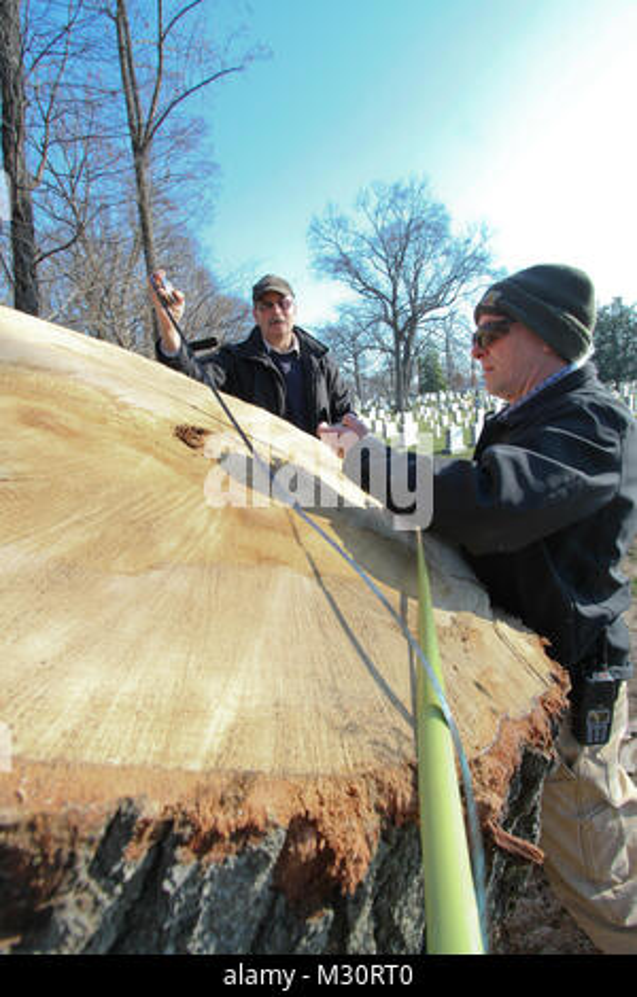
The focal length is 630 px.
**Before the grasp: does the man wearing gray cap at (x=262, y=359) fit within a 0.3 m grip aperture? Write 1 for yes and 0 for no.**
0

**Give me the longest visible dimension of the black knit beanie at (x=548, y=306). Answer in meters.**
0.22

**How far away from the viewer does the dark jacket at (x=268, y=378) sit (meters)?**
2.38

